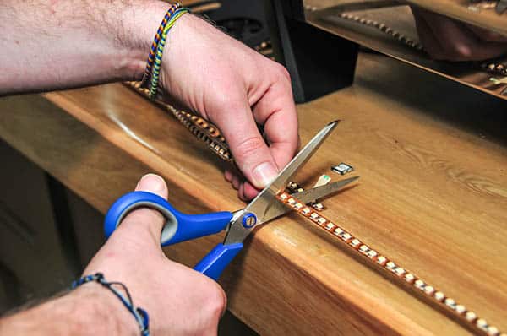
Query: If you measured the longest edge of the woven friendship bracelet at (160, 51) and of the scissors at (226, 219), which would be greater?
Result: The scissors.
